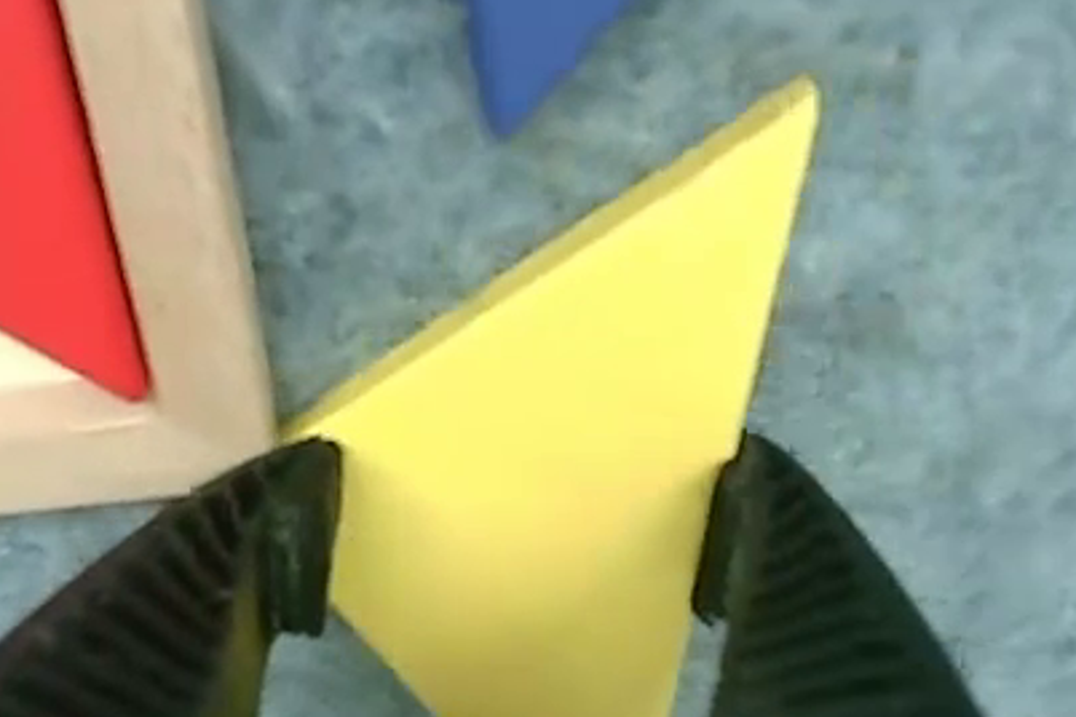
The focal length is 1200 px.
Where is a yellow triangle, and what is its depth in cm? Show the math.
Position in the image: (539, 442)
Edge pixels: (337, 391), (711, 484)
Span in pixels = sqrt((711 - 337)^2 + (484 - 391)^2) = 385 px
Physical span ≈ 3.4 cm
Distance = focal length * physical span / span in pixels = 1200 * 3.4 / 385 = 10.6 cm
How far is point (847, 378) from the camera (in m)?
0.109
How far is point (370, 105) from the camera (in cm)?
9.0
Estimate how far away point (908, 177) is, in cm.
9.8
